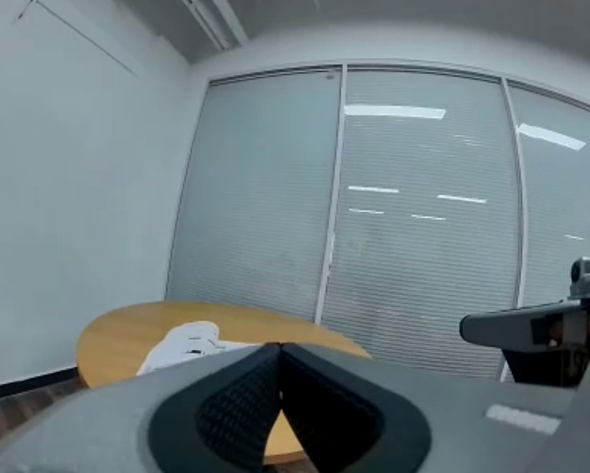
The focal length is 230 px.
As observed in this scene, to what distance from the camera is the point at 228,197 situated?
1484 mm

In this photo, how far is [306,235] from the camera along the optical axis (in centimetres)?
132.6

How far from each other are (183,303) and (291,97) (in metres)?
1.474

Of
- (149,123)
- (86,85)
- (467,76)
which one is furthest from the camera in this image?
(149,123)

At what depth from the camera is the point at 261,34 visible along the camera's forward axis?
5.303 feet

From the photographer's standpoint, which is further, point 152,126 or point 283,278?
point 152,126

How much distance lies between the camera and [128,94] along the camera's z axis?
4.053 feet

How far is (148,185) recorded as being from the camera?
1517 mm

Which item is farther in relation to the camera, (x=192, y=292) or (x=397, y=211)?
(x=192, y=292)

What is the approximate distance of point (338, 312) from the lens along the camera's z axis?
1225 mm

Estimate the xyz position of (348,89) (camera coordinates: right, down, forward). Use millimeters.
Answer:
(364, -971, 1375)

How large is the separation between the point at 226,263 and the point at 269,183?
577 millimetres

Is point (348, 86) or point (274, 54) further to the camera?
point (274, 54)

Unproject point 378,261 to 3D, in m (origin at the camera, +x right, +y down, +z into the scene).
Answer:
(0.449, 0.136, 1.211)

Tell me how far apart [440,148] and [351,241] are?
0.768 meters

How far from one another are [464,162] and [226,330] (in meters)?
1.506

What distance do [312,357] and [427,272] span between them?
1.262m

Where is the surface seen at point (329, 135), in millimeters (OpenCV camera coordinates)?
(220, -624, 1368)

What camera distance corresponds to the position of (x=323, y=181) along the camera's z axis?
4.401ft

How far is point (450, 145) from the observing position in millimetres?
1181

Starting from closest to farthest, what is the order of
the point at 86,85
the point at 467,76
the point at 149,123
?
1. the point at 86,85
2. the point at 467,76
3. the point at 149,123

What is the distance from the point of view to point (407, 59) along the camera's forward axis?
4.228 ft

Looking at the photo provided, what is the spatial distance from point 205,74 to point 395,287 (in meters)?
2.212
